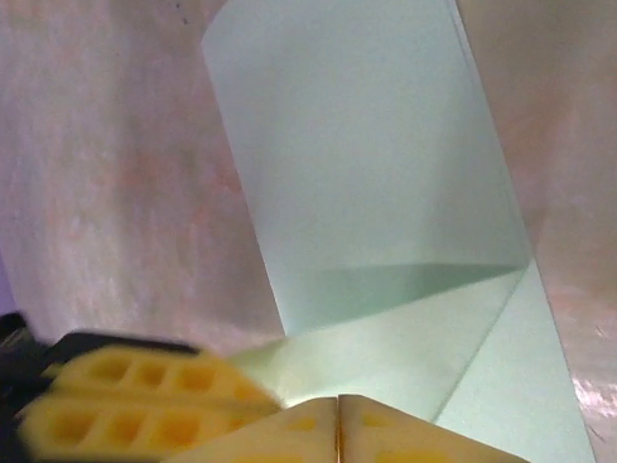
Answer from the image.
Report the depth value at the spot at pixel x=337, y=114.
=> Looks like 0.143 meters.
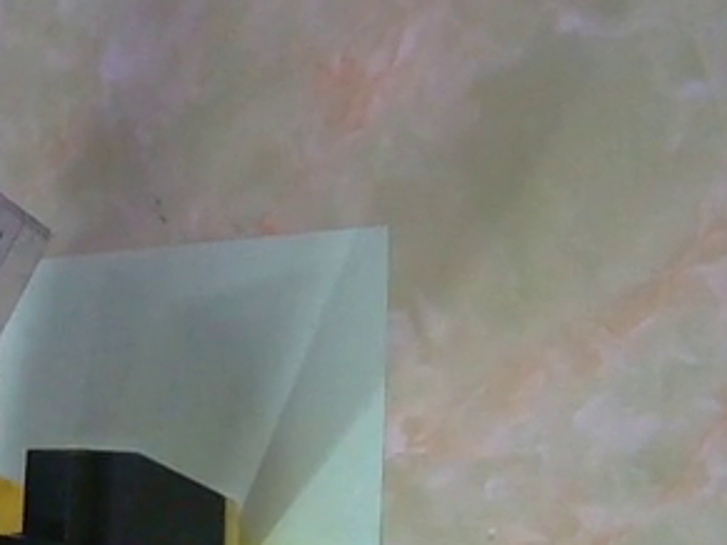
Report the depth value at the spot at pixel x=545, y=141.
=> Looks like 0.230 meters.
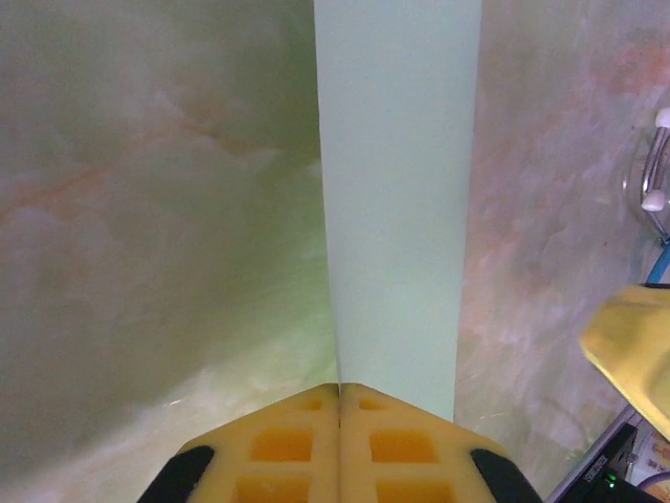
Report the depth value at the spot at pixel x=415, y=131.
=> Looks like 0.129 meters.
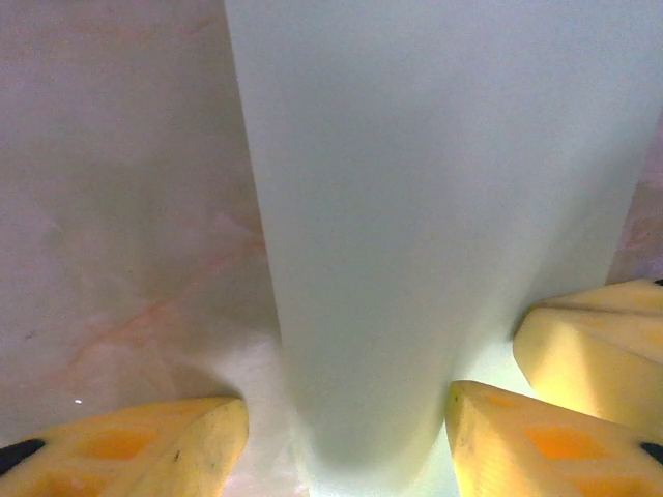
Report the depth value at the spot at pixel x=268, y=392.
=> Looks like 0.089 meters.
